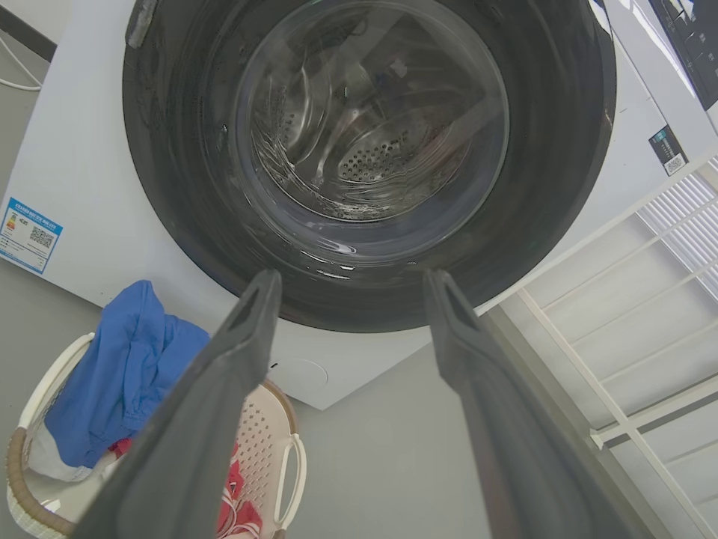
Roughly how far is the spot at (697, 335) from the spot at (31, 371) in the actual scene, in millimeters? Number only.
2191
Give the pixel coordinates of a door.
(179, 150)
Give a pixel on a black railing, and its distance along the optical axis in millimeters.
Can't see any black railing
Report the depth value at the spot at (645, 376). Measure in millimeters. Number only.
1682
